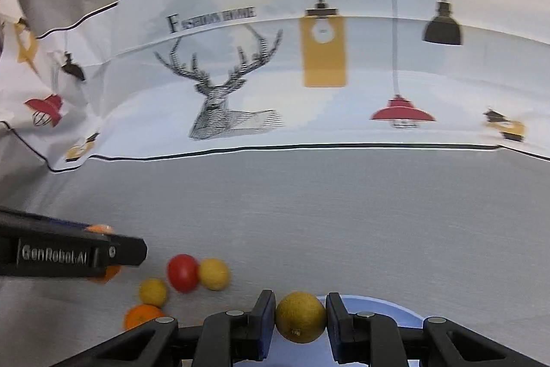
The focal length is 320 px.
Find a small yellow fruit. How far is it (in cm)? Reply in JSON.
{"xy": [300, 313], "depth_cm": 12.8}
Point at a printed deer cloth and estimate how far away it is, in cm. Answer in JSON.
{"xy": [331, 50], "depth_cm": 39.4}
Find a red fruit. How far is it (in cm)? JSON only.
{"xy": [183, 268], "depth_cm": 26.0}
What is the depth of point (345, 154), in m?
0.34
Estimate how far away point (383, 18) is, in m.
0.35
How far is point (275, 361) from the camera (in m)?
0.22
